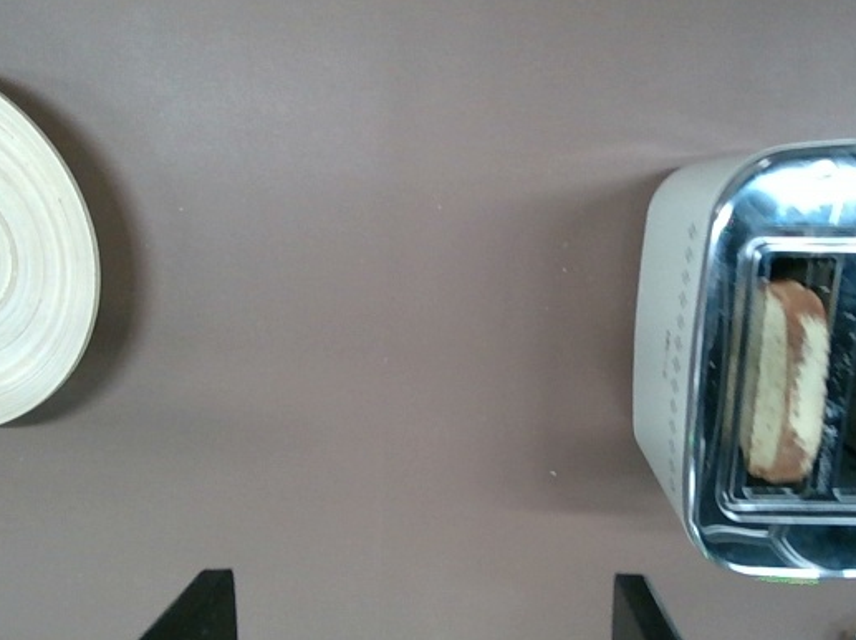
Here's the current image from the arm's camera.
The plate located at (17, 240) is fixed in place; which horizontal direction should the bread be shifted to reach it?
left
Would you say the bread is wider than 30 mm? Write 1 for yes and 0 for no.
1
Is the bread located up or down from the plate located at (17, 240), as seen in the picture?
down
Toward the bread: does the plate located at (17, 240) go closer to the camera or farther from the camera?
closer
